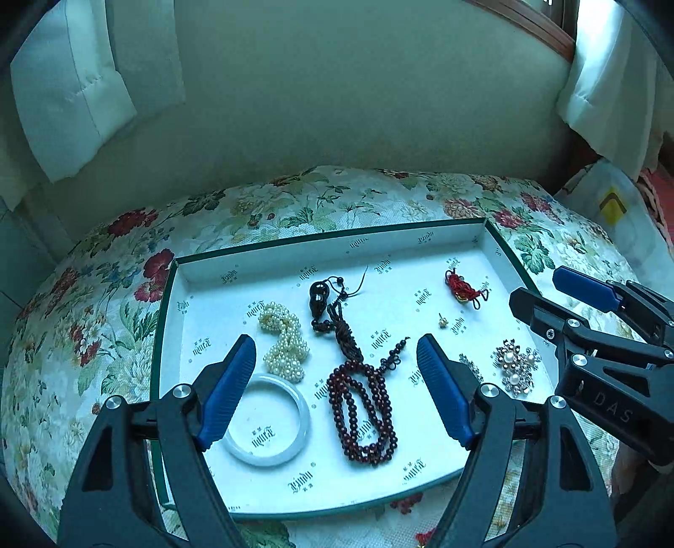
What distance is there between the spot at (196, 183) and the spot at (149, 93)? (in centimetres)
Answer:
19.9
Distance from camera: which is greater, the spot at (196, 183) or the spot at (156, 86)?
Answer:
spot at (196, 183)
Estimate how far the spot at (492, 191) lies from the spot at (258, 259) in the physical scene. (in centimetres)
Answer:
41.2
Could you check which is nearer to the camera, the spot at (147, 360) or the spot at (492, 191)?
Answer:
spot at (147, 360)
